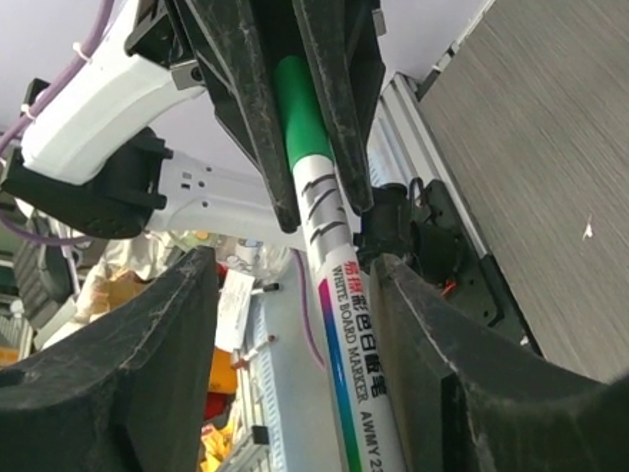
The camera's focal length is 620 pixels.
approach-axis distance from the fingertips to the green cap = 24 mm.
end effector lateral offset to the green cap = Right 3 mm.
the marker L/R of the gripper = Right.
